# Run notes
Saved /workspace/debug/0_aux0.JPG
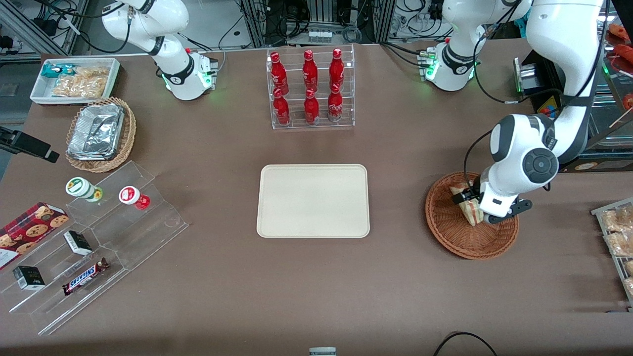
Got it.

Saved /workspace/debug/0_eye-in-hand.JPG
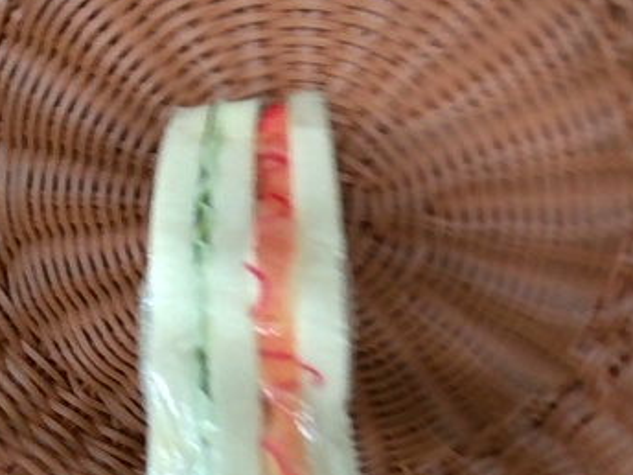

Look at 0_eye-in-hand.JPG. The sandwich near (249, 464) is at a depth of 6.2 inches.
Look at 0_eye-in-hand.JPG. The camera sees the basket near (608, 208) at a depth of 8.9 inches.
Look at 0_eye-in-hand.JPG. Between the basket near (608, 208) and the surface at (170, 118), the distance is 5.6 inches.
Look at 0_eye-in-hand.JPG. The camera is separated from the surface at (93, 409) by 10.3 inches.
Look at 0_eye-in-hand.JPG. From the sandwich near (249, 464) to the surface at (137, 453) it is 4.7 inches.
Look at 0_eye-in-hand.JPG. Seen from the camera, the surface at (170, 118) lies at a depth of 9.2 inches.
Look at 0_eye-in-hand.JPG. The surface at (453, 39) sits 8.7 inches from the camera.
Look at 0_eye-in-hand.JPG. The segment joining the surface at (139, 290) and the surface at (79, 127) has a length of 2.2 inches.
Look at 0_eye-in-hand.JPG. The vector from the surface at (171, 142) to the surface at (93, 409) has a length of 4.5 inches.
